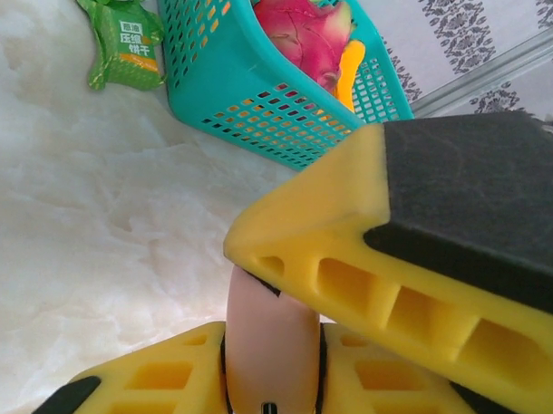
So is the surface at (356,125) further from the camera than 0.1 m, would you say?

yes

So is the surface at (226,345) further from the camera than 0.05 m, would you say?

yes

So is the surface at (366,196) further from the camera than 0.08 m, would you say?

no

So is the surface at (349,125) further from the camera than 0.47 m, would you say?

no

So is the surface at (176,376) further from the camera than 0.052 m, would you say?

yes

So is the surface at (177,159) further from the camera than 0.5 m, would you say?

no

